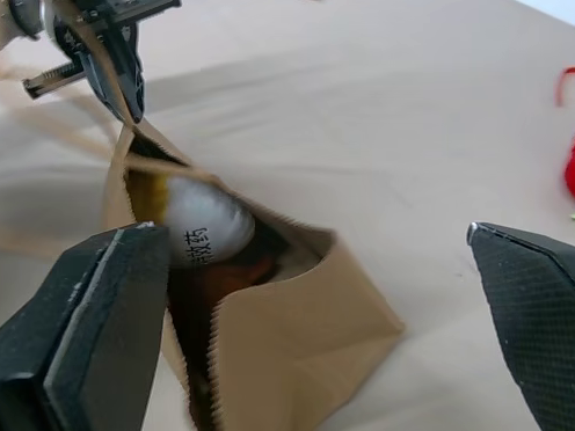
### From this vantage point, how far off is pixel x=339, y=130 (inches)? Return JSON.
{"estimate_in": 16.7}

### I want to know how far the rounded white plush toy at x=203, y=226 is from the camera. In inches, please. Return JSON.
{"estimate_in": 10.2}

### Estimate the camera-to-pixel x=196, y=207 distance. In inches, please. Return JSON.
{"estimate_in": 10.2}

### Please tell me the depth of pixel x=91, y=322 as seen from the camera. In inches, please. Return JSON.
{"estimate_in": 2.4}

